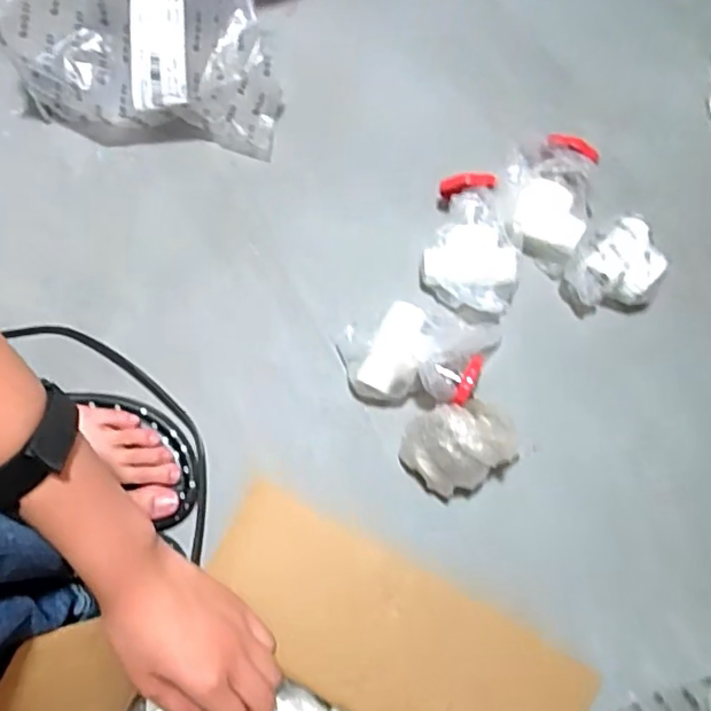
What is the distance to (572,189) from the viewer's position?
520 mm

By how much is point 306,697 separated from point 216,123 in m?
0.45

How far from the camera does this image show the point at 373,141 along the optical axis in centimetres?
56.9

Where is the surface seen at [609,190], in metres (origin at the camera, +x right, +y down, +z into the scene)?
(0.217, -0.140, 0.554)

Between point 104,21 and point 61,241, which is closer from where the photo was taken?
point 104,21

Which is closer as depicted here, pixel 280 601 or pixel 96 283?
pixel 280 601

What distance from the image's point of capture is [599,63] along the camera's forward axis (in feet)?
1.89

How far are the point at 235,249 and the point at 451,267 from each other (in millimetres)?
178

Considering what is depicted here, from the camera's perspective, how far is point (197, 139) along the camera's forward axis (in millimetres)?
555

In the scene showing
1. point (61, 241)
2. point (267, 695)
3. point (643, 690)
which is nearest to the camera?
point (267, 695)

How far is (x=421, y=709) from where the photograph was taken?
41.8 centimetres

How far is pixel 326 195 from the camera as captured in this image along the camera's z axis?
1.823ft

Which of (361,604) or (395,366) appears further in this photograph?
(395,366)

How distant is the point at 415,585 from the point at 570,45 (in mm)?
477

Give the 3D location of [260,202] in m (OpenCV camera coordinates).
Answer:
(-0.080, -0.130, 0.552)

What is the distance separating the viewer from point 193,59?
1.628 feet

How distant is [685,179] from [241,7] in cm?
39.5

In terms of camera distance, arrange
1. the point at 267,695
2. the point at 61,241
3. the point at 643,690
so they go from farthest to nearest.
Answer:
the point at 61,241 > the point at 643,690 > the point at 267,695

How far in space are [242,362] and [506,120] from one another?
1.028 feet

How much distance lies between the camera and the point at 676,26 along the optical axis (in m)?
0.58

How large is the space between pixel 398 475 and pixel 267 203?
0.826 feet

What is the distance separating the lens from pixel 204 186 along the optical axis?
55.1 centimetres

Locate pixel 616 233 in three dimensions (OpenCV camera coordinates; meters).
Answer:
(0.208, -0.098, 0.519)
